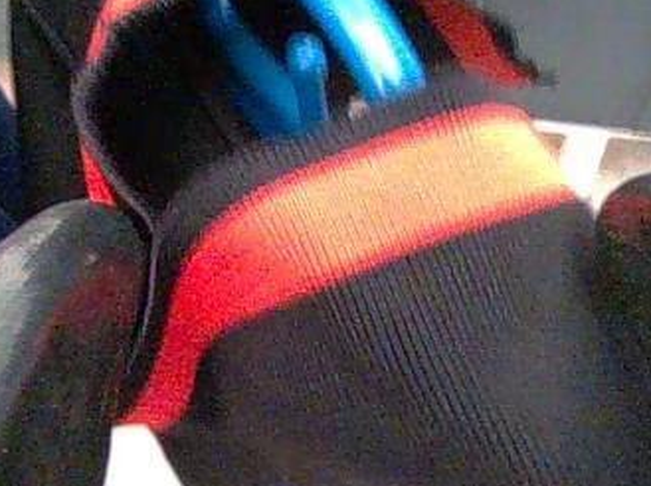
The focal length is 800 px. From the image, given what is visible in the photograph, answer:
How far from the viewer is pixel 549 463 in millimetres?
87

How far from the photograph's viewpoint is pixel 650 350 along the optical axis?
0.312ft

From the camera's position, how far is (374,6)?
0.385 ft

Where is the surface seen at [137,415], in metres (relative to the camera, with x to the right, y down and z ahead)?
(-0.026, 0.024, 0.109)

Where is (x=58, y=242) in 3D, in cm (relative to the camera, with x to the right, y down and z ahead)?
(-2.8, 0.0, 8.0)

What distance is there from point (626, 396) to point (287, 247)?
0.043m

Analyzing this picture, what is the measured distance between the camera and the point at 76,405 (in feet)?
0.225

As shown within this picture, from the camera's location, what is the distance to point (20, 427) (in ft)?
0.197

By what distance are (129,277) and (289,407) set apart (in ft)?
0.085

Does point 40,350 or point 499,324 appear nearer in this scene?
point 40,350

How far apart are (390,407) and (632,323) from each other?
0.032 metres

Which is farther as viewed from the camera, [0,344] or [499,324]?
[499,324]

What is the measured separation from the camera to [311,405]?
0.318ft

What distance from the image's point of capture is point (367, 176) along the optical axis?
9.5cm

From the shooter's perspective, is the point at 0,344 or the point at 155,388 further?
the point at 155,388

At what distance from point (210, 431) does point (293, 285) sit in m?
0.029

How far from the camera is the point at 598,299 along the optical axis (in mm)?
98

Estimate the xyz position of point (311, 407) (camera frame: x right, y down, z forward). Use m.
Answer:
(-0.002, 0.020, 0.097)

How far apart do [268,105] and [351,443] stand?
2.26 inches

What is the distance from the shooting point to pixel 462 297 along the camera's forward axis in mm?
91
